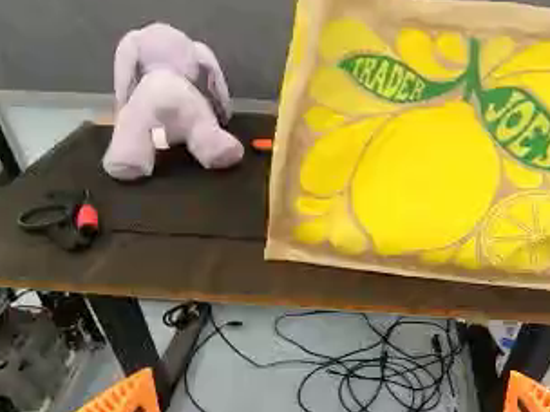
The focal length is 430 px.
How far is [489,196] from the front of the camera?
502 mm

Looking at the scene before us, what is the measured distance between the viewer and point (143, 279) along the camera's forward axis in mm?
586

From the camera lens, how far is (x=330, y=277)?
1.842 feet

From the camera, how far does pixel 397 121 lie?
20.64 inches

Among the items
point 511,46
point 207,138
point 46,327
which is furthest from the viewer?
point 46,327

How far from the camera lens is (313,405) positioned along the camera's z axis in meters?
1.075

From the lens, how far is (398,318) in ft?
4.337

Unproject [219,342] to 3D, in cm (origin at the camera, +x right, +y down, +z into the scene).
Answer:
(-17.2, 42.5, 131.5)

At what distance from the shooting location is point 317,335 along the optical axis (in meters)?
1.299

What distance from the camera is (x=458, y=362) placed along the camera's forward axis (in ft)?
3.737

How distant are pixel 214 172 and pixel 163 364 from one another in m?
0.657

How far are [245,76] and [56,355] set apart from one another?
0.832 meters

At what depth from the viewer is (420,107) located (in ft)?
1.702

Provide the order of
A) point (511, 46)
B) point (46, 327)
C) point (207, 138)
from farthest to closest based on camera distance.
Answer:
point (46, 327) > point (207, 138) > point (511, 46)

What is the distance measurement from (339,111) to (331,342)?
2.994ft

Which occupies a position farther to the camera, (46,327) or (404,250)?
(46,327)

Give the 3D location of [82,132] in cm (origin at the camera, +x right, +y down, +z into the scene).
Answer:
(-41.0, -14.6, 104.4)

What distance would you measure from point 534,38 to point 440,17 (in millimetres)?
103

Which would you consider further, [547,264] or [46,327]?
[46,327]

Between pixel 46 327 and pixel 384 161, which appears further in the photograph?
pixel 46 327

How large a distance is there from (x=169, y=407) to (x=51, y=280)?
0.690m

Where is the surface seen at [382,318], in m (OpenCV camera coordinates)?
(0.348, 0.366, 1.332)

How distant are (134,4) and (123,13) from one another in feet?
0.115
